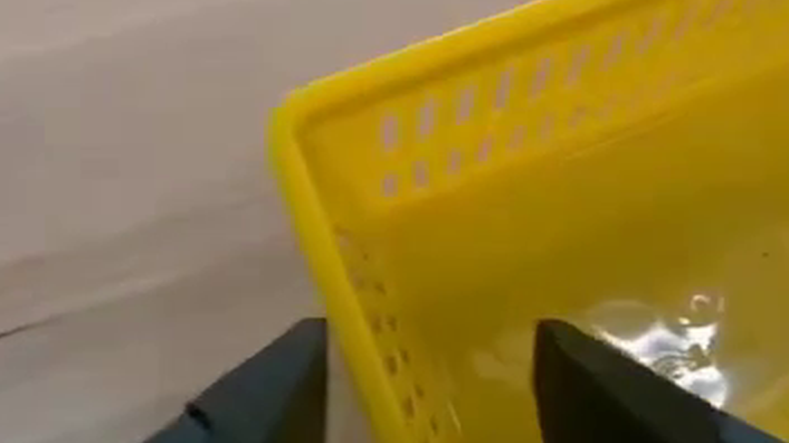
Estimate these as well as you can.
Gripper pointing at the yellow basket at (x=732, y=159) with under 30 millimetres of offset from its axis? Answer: no
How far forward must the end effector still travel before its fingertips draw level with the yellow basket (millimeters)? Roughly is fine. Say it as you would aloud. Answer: sixty-six millimetres
